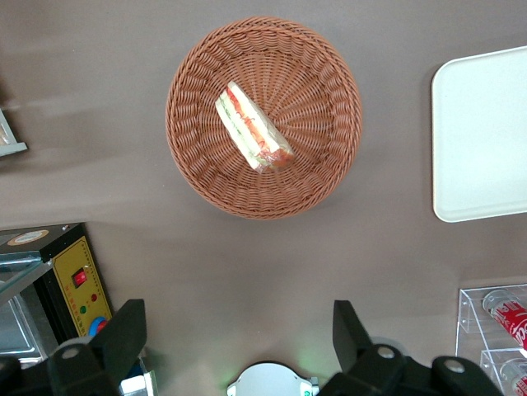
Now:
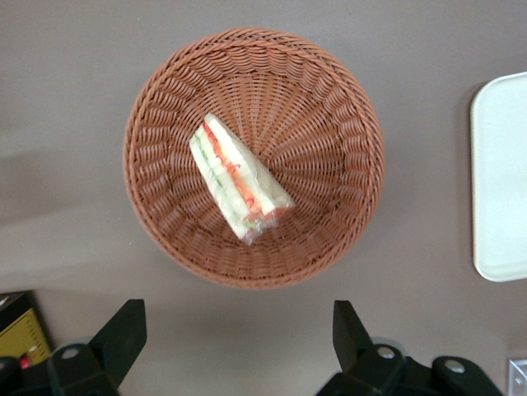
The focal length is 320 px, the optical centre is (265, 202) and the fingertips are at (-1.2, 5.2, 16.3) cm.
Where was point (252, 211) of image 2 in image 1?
[263, 150]
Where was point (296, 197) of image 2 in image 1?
[295, 149]
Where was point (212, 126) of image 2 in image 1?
[233, 90]
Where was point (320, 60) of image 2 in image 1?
[316, 42]
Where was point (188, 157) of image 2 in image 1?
[213, 116]
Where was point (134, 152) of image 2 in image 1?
[174, 109]
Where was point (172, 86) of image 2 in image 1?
[204, 59]
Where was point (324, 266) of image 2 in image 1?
[314, 201]
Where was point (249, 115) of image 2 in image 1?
[262, 84]
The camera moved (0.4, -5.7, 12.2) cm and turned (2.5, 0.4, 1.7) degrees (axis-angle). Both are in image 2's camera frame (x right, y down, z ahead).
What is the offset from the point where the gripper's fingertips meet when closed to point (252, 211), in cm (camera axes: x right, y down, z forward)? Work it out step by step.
In image 1: (263, 150)
Lens distortion: small
Without the rotation = (263, 150) rotated by (-2.5, -0.4, -1.7) degrees = (259, 164)
Parallax in y = 164 − 211 = -47 px
Pixels from centre = 164 − 202 = -38 px
Depth = (focal length × move down − pixels from centre × move ahead) ÷ parallax = (320 × (-5.7) − (-38) × 12.2) ÷ (-47) = (-1824 − (-463.6)) ÷ (-47) = -1360.4 ÷ (-47) = 28.9 cm
Right of the camera = (x − centre x) × depth ÷ focal length = (252 − 265) × 28.9 ÷ 320 = -1.2 cm
Down from the camera = (y − centre y) × depth ÷ focal length = (211 − 202) × 28.9 ÷ 320 = 0.8 cm
From the fingertips = (right, down, depth) − fingertips = (-1.2, 0.8, 28.9) − (-1.2, 5.2, 16.3) = (0.0, -4.4, 12.6) cm
Between the fingers? no
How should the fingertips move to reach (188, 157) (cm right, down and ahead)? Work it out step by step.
In image 1: (213, 116)
Lens distortion: small
Without the rotation = (213, 116) rotated by (-2.5, -0.4, -1.7) degrees = (209, 132)
Parallax in y = 132 − 157 = -25 px
Pixels from centre = 132 − 202 = -70 px
Depth = (focal length × move down − pixels from centre × move ahead) ÷ parallax = (320 × (-5.7) − (-70) × 12.2) ÷ (-25) = (-1824 − (-854)) ÷ (-25) = -970 ÷ (-25) = 38.8 cm
Right of the camera ≈ -9.4 cm
Down from the camera ≈ -5.3 cm
From the fingertips = (right, down, depth) − fingertips = (-9.4, -5.3, 38.8) − (-1.2, 5.2, 16.3) = (-8.2, -10.5, 22.5) cm
Between the fingers? no
